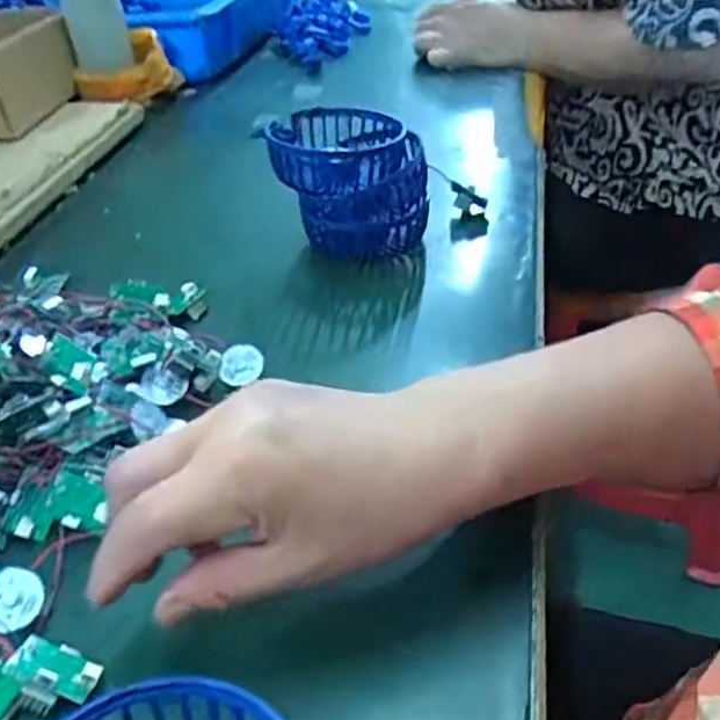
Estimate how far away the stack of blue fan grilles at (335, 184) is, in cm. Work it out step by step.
Opposite edges: (272, 168), (429, 168)
Real size ≈ 10.5 cm
Size in pixels = 429 − 272 = 157 px
Focal length ≈ 760 px
Distance = focal length × real size / size in pixels = 760 × 10.5 / 157 = 50.8 cm
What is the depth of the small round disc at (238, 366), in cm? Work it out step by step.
Opposite edges: (218, 366), (264, 366)
Real size ≈ 2.4 cm
Size in pixels = 264 − 218 = 46 px
Distance = focal length × real size / size in pixels = 760 × 2.4 / 46 = 39.7 cm
